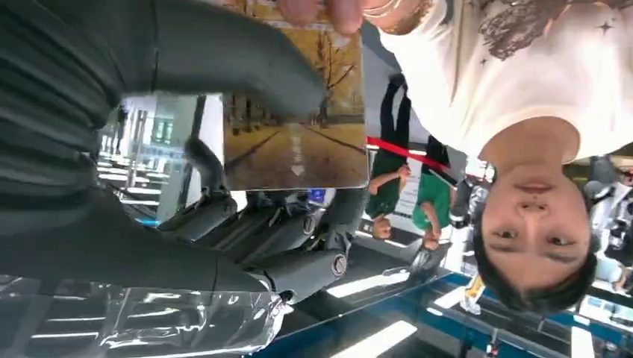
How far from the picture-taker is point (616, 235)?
306.4 cm

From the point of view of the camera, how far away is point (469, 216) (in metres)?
1.79

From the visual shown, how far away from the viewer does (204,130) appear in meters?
3.60

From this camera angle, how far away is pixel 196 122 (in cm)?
357.5

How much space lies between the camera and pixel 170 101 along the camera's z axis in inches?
136.14
